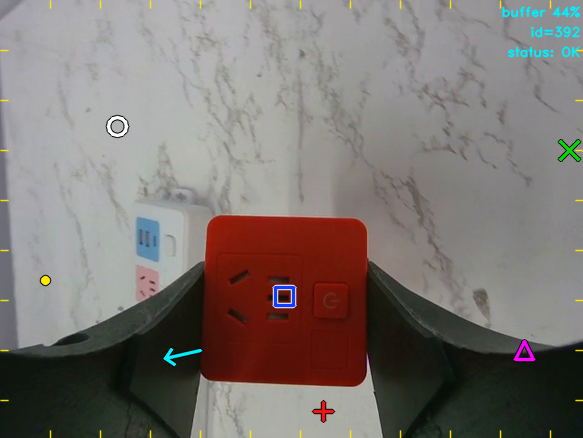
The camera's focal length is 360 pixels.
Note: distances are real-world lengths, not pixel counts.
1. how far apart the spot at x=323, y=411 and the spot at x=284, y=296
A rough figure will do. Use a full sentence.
Going straight from the spot at x=323, y=411 to the spot at x=284, y=296 covers 16 cm.
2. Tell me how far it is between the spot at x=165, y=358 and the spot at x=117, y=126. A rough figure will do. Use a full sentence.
A string stretched from the spot at x=165, y=358 to the spot at x=117, y=126 would measure 34 cm.
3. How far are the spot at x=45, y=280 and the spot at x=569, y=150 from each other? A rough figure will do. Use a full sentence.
The 3D distance between the spot at x=45, y=280 and the spot at x=569, y=150 comes to 61 cm.
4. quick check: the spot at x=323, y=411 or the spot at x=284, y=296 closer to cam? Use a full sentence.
Depth-wise, of the spot at x=323, y=411 and the spot at x=284, y=296, the nearer is the spot at x=284, y=296.
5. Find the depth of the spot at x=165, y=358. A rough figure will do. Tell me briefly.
The spot at x=165, y=358 sits 9 cm from the camera.
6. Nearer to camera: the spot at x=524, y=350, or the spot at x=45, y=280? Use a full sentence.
When the spot at x=524, y=350 and the spot at x=45, y=280 are compared by distance to the camera, the closer is the spot at x=524, y=350.
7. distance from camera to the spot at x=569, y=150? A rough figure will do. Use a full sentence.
The z-distance from the camera to the spot at x=569, y=150 is 15 cm.
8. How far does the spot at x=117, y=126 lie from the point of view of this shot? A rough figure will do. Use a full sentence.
The estimated depth of the spot at x=117, y=126 from the camera is 37 cm.
